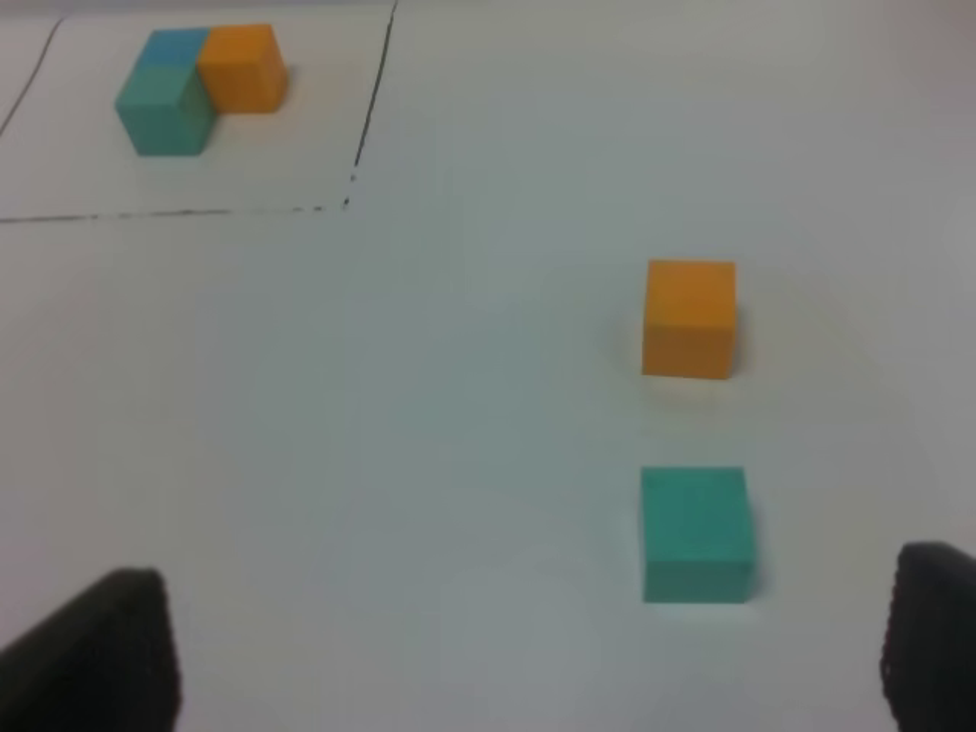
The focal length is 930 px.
the template at [305, 168] to the loose orange block at [690, 316] dist:
26 cm
the loose orange block breadth:
4 cm
the loose orange block vs the template farther:
The template
